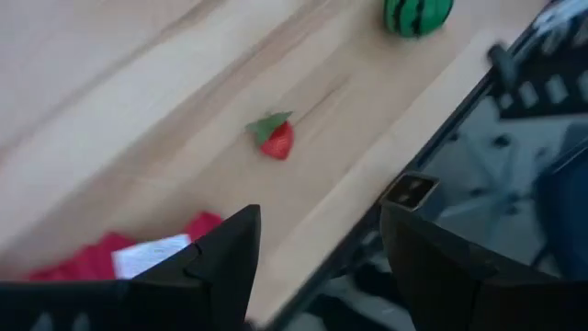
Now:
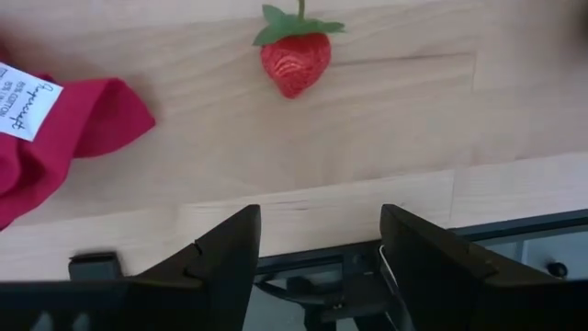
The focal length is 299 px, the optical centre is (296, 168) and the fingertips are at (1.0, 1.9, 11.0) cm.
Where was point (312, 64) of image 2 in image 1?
[291, 135]
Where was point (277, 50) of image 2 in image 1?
[272, 141]
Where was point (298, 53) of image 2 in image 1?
[282, 136]
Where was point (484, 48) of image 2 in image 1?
[350, 69]
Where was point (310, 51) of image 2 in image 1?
[286, 131]
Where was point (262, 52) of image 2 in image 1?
[263, 147]
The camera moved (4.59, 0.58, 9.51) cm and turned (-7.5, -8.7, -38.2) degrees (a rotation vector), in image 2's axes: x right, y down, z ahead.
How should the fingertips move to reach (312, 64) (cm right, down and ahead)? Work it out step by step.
Match in image 1: (291, 135)
Lens distortion: small
Without the rotation = (291, 135) rotated by (7.5, 8.7, 38.2) degrees = (369, 116)
Disparity in x = 369 - 312 = 57 px
Pixels from centre = 369 - 296 = 73 px
Depth = (focal length * move right - pixels from centre * move ahead) / disparity = (299 * 4.59 - 73 * 9.51) / 57 = (1372.41 - 694.23) / 57 = 678.18 / 57 = 11.9 cm
Right of the camera = (x - centre x) * depth / focal length = (312 - 296) * 11.9 / 299 = 0.6 cm
Down from the camera = (y - centre y) * depth / focal length = (64 - 168) * 11.9 / 299 = -4.1 cm
From the fingertips = (right, down, depth) - fingertips = (0.6, -4.1, 11.9) - (1.0, 1.9, 11.0) = (-0.4, -6.0, 0.9) cm
Would the fingertips close on that exact spot? no
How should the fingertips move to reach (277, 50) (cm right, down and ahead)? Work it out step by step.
Match in image 1: (272, 141)
Lens distortion: small
Without the rotation = (272, 141) rotated by (7.5, 8.7, 38.2) degrees = (349, 109)
Disparity in x = 349 - 277 = 72 px
Pixels from centre = 349 - 296 = 53 px
Depth = (focal length * move right - pixels from centre * move ahead) / disparity = (299 * 4.59 - 53 * 9.51) / 72 = (1372.41 - 504.03) / 72 = 868.38 / 72 = 12.1 cm
Right of the camera = (x - centre x) * depth / focal length = (277 - 296) * 12.1 / 299 = -0.8 cm
Down from the camera = (y - centre y) * depth / focal length = (50 - 168) * 12.1 / 299 = -4.8 cm
From the fingertips = (right, down, depth) - fingertips = (-0.8, -4.8, 12.1) - (1.0, 1.9, 11.0) = (-1.8, -6.7, 1.1) cm
Would the fingertips close on that exact spot? no
